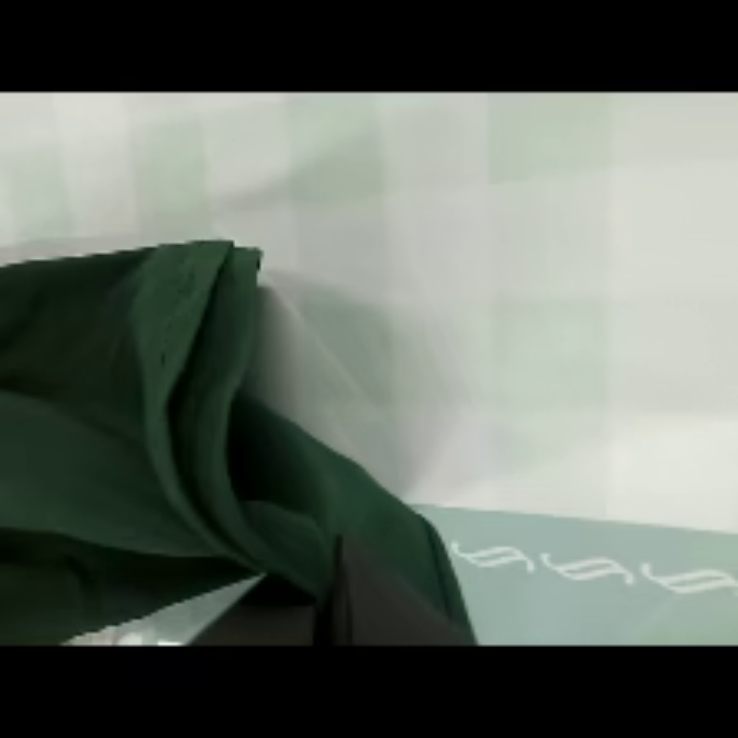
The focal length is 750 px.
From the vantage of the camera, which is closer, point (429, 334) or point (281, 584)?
point (281, 584)

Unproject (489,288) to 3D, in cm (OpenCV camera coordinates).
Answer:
(6.1, -4.4, 27.2)

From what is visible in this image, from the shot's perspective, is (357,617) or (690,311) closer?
(357,617)

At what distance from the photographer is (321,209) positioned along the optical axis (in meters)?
0.295

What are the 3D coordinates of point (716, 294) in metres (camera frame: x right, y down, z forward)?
(0.125, -0.037, 0.239)

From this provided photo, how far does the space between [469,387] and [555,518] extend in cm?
5.8

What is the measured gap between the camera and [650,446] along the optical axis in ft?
0.852

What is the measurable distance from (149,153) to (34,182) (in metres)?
0.071

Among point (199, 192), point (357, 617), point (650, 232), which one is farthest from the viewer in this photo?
point (199, 192)

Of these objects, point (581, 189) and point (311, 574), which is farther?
point (581, 189)

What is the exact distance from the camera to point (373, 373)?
0.301 m

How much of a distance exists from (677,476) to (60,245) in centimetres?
28.5

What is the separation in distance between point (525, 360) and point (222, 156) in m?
0.148

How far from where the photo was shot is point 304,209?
298 millimetres

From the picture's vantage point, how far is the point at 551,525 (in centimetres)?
28.3

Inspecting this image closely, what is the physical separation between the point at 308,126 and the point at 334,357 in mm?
90

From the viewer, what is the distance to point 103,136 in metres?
0.336

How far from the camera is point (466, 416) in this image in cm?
28.8

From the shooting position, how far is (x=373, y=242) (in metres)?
0.288

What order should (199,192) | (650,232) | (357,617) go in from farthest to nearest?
(199,192), (650,232), (357,617)

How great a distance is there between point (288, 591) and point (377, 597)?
18 mm

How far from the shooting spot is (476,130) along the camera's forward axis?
0.857 feet

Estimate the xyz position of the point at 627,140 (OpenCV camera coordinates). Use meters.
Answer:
(0.097, -0.086, 0.240)
